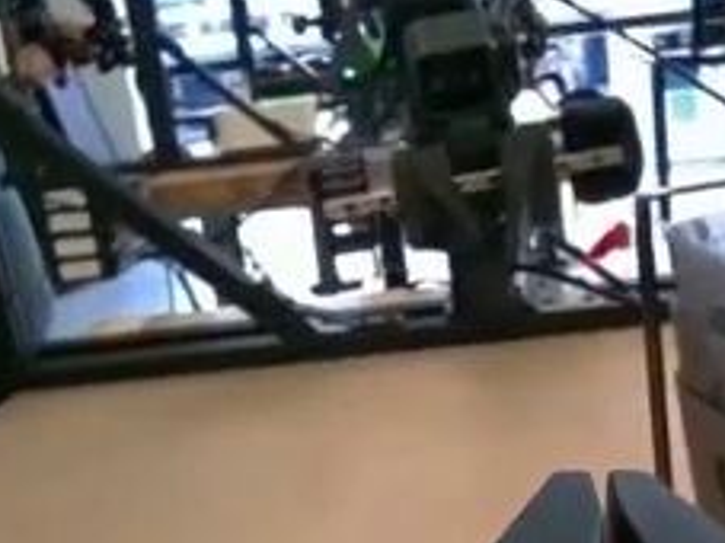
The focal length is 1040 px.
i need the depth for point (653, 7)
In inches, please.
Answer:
~138.1 in
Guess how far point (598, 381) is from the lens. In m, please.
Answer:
~0.650 m
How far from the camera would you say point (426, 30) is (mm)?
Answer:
~570 mm
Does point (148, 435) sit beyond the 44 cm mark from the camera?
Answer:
yep
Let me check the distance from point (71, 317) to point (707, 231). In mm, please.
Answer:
~642 mm
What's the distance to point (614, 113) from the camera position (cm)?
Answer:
~57.2 cm
